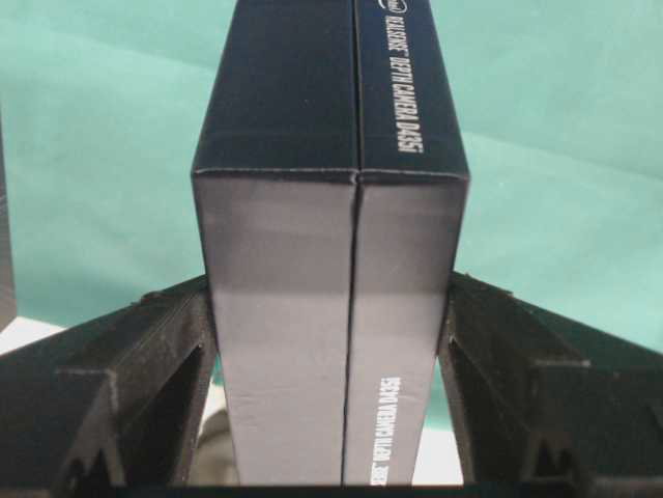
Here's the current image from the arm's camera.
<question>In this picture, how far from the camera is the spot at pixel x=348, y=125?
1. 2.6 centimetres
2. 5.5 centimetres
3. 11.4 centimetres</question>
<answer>3</answer>
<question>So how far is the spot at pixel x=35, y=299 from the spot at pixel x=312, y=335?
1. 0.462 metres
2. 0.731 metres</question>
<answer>1</answer>
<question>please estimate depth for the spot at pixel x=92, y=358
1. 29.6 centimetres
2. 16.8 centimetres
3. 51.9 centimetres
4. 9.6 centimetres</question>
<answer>4</answer>
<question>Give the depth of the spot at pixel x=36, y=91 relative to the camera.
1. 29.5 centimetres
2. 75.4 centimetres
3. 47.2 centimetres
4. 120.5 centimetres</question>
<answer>3</answer>
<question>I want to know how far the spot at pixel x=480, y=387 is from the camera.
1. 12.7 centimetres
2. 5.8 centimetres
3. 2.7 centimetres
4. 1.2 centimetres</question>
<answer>1</answer>
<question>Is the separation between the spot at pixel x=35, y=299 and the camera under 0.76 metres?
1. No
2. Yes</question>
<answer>2</answer>
